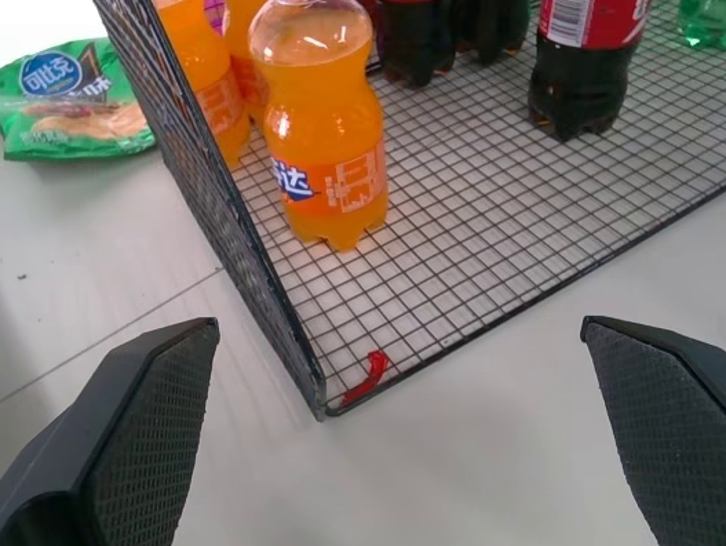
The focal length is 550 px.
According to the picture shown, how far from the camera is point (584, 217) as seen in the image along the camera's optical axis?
12.12 inches

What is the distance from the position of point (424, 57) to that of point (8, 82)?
0.36 metres

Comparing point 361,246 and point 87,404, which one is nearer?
point 87,404

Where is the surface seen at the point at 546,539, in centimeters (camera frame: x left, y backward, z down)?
(-6.6, -19.4, 9.6)

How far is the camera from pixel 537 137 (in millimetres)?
364

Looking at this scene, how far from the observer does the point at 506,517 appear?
20.1cm

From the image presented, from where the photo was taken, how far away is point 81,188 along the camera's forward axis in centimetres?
37.5

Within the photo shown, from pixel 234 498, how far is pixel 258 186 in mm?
206

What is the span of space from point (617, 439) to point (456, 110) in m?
0.33

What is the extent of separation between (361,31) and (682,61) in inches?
11.66

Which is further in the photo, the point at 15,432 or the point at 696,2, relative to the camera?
the point at 696,2

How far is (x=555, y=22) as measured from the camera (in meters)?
0.31

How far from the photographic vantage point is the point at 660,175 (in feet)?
1.07

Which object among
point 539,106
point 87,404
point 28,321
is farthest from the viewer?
point 539,106

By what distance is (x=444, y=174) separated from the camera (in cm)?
34.8

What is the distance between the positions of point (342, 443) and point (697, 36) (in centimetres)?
40.3

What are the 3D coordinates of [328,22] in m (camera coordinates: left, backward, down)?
(0.015, -0.230, -0.106)

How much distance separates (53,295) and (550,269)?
10.95 inches

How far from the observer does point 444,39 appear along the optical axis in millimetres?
390

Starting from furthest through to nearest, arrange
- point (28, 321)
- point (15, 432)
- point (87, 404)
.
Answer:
1. point (28, 321)
2. point (15, 432)
3. point (87, 404)

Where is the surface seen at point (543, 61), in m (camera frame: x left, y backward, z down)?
(-0.109, -0.331, -0.128)

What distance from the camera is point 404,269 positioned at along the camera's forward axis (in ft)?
0.97

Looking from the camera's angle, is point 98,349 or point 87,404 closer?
point 87,404
